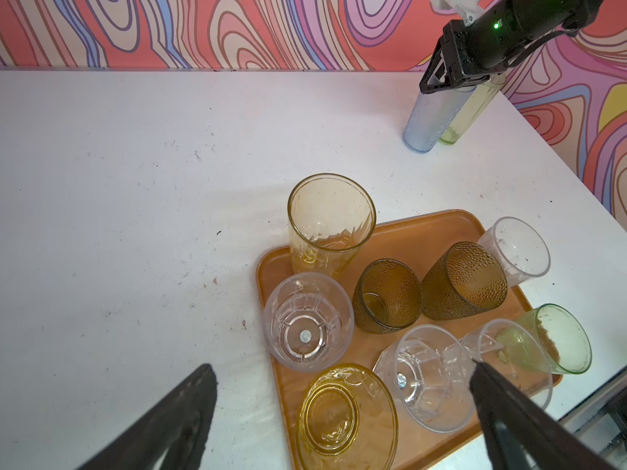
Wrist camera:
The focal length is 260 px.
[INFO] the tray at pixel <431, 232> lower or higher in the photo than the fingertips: higher
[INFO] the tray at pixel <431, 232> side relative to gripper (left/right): right
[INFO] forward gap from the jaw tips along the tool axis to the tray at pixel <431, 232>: 330 millimeters
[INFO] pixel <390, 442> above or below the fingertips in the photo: below
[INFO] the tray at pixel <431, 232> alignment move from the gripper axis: right: 152 millimeters, down: 114 millimeters
